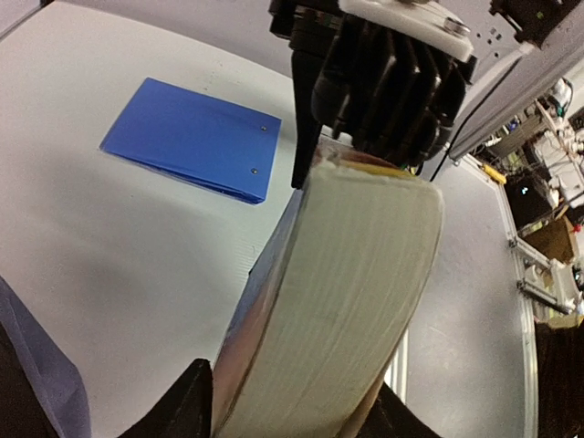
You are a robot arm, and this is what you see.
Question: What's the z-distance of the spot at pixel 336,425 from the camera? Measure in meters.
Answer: About 0.065m from the camera.

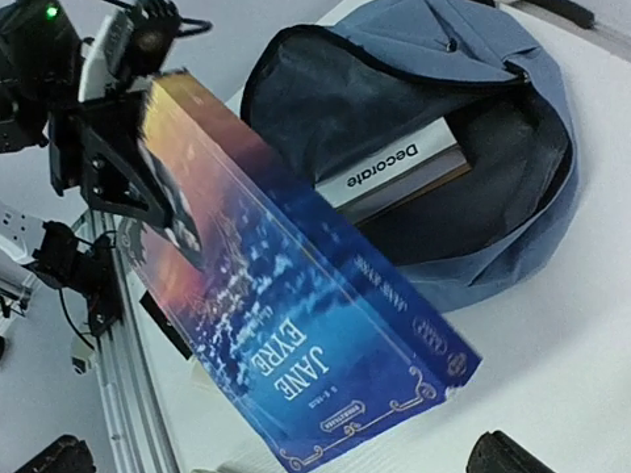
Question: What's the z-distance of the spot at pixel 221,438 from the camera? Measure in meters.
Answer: About 0.462m from the camera.

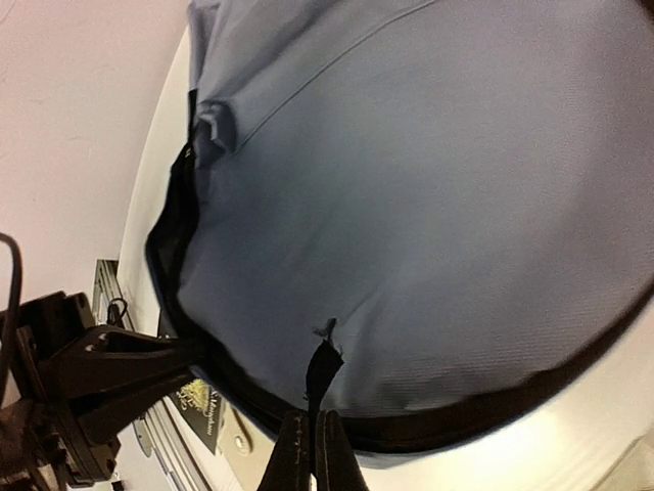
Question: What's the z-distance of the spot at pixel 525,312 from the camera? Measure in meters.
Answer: About 0.111m from the camera.

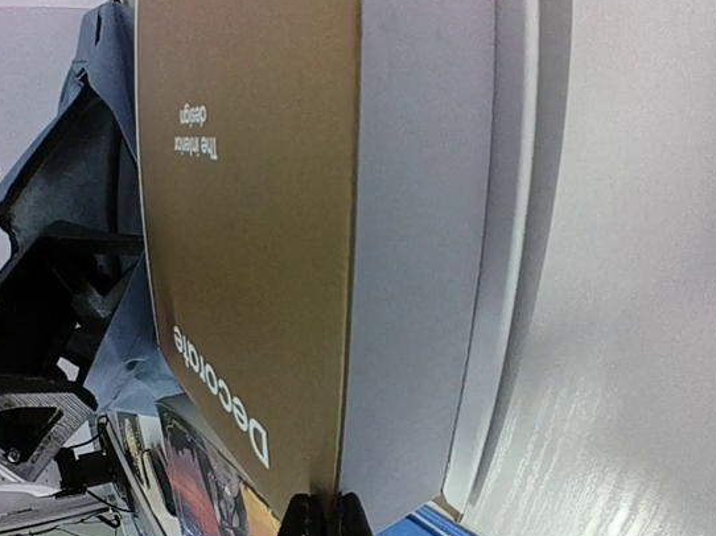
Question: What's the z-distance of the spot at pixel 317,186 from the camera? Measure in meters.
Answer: About 0.077m from the camera.

